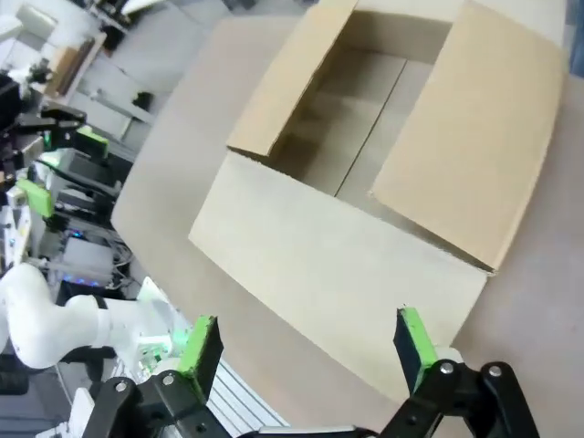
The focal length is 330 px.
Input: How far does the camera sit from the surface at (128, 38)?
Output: about 358.0 centimetres
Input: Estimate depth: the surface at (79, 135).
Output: about 27.0 centimetres
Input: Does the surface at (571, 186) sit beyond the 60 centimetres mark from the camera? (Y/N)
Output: N
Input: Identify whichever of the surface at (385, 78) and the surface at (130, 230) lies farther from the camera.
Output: the surface at (130, 230)
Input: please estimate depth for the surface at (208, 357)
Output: about 12.6 centimetres
